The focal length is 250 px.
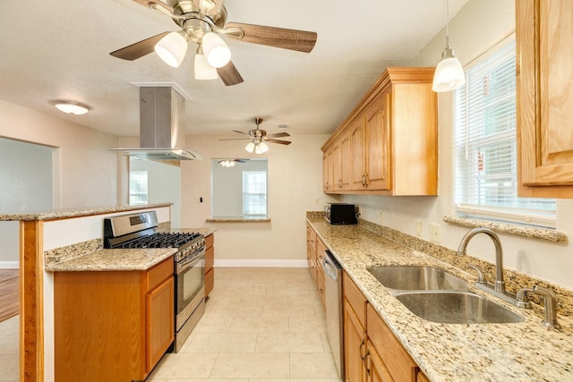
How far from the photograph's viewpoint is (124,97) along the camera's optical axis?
293cm

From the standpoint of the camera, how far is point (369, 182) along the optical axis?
82.7 inches

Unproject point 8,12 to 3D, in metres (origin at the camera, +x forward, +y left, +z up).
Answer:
(1.54, 1.73, 1.12)

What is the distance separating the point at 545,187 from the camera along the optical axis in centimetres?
65

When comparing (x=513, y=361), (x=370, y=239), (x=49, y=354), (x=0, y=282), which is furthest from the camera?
(x=0, y=282)

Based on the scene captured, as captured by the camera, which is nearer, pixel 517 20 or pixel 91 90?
pixel 517 20

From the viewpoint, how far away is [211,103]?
309 cm

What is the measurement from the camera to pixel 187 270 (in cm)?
229

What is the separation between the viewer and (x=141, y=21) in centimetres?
163

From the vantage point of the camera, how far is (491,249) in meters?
1.25

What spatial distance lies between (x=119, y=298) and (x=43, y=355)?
565 mm

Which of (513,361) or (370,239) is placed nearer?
(513,361)

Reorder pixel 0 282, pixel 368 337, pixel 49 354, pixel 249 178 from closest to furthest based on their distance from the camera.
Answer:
pixel 368 337 < pixel 49 354 < pixel 0 282 < pixel 249 178

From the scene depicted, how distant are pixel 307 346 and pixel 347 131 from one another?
7.11 feet

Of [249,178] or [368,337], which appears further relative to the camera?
[249,178]

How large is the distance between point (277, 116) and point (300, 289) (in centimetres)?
250

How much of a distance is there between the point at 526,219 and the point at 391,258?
797mm

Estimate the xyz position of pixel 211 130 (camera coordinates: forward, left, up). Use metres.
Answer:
(4.34, 1.31, 1.07)

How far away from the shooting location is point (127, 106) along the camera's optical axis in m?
3.22

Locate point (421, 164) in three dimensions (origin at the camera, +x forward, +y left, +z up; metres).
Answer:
(1.71, -0.93, 0.19)

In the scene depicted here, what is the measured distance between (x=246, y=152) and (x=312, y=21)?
319 centimetres

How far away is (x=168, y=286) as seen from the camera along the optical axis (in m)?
1.97

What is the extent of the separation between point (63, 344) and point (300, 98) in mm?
2973
